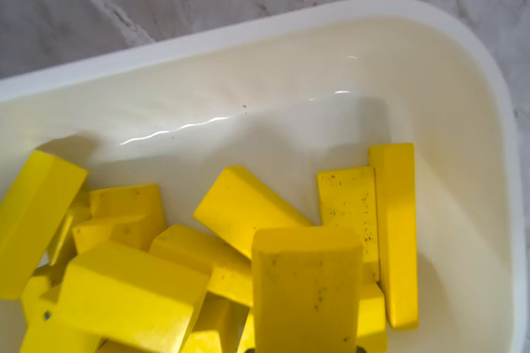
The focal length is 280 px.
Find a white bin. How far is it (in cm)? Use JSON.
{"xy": [276, 94], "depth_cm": 14.6}
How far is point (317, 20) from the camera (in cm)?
8.8
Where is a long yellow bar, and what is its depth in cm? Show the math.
Location: (307, 261)
Edges: (256, 341), (356, 341)
Size in the image = 356 − 256 = 100 px
Physical size ≈ 2.8 cm
Distance = focal length × physical size ÷ size in the image = 280 × 2.8 ÷ 100 = 7.8 cm
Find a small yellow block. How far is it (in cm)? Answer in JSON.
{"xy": [240, 207], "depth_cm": 13.2}
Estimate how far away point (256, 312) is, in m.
0.077
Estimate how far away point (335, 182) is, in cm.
14.6
